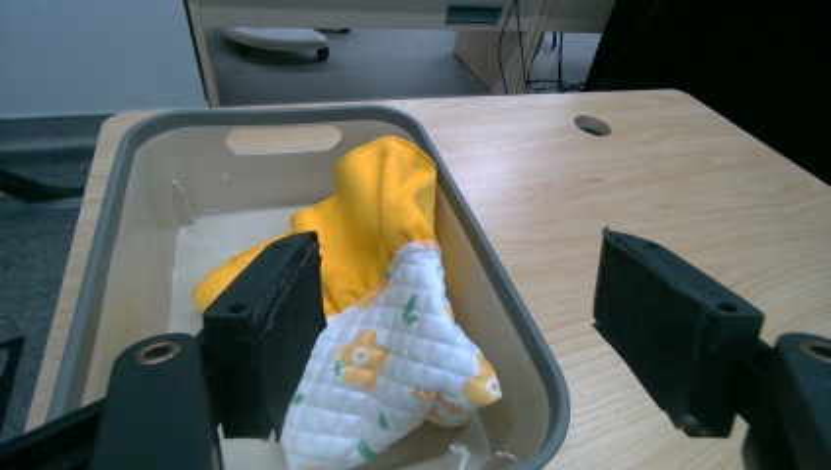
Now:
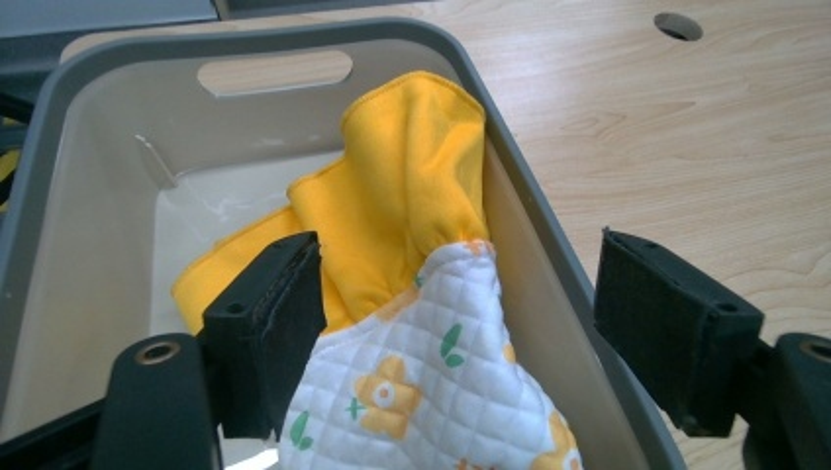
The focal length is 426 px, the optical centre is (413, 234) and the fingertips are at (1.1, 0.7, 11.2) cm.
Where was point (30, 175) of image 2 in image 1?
[113, 195]
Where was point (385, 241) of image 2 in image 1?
[363, 252]
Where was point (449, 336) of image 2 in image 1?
[409, 305]
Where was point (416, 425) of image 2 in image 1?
[384, 374]
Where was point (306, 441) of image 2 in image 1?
[298, 397]
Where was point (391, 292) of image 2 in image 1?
[366, 288]
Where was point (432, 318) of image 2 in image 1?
[396, 297]
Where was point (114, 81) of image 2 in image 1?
[167, 138]
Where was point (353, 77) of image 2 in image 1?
[341, 145]
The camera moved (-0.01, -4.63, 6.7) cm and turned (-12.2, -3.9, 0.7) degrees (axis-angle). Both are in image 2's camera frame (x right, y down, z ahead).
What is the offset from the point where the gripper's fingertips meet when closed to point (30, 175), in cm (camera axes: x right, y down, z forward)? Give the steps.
Match in image 1: (113, 195)
Lens distortion: small
Without the rotation = (113, 195) rotated by (12.2, 3.9, -0.7) degrees = (142, 108)
Parallax in x = 142 - 30 = 112 px
Pixels from centre = 142 - 413 = -271 px
Depth = (focal length * move right - pixels from centre * move ahead) / parallax = (426 * (-0.01) - (-271) * 6.7) / 112 = (-4.26 - (-1815.7)) / 112 = 1811.44 / 112 = 16.2 cm
Right of the camera: about -14.8 cm
Down from the camera: about -2.3 cm
From the fingertips = (right, down, depth) - fingertips = (-14.8, -2.3, 16.2) - (1.1, 0.7, 11.2) = (-15.9, -3.0, 5.0) cm
Is that point where the fingertips would close? no
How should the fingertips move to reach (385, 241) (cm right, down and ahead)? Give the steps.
Match in image 1: (363, 252)
Lens distortion: small
Without the rotation = (363, 252) rotated by (12.2, 3.9, -0.7) degrees = (392, 161)
Parallax in y = 161 - 241 = -80 px
Pixels from centre = 161 - 234 = -73 px
Depth = (focal length * move down - pixels from centre * move ahead) / parallax = (426 * (-4.63) - (-73) * 6.7) / (-80) = (-1972.38 - (-489.1)) / (-80) = -1483.28 / (-80) = 18.5 cm
Right of the camera = (x - centre x) * depth / focal length = (385 - 413) * 18.5 / 426 = -1.2 cm
Down from the camera = (y - centre y) * depth / focal length = (241 - 234) * 18.5 / 426 = 0.3 cm
From the fingertips = (right, down, depth) - fingertips = (-1.2, 0.3, 18.5) - (1.1, 0.7, 11.2) = (-2.3, -0.4, 7.3) cm
Is that point where the fingertips would close? no
